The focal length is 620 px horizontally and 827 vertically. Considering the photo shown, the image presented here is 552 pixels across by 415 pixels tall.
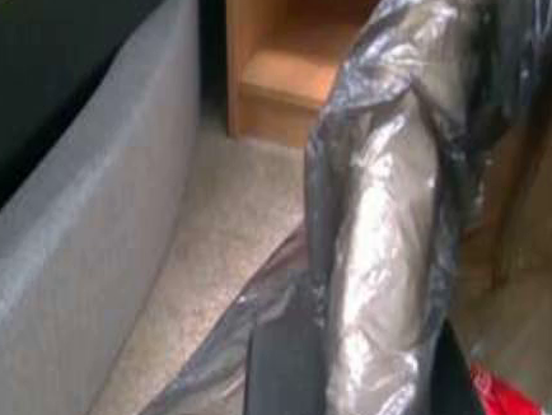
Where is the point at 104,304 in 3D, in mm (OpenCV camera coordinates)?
(-165, 72, 602)

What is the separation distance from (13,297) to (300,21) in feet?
2.058

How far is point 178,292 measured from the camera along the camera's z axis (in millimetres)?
701

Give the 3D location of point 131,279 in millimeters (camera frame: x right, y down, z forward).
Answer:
(-149, 57, 647)

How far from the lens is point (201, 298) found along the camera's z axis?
2.288 feet

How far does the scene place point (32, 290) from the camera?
48.8cm

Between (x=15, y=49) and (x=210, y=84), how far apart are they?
1.378 feet

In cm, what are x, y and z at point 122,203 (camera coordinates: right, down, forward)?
(-14.8, -0.2, 61.1)

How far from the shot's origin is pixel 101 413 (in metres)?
0.602

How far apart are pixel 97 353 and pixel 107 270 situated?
0.061m

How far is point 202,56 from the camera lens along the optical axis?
82.4cm

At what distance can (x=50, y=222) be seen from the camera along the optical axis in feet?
1.680

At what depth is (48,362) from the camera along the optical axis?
523 mm

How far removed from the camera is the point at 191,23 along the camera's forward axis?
762 mm

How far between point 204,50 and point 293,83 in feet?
0.424

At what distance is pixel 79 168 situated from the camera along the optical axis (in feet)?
1.808
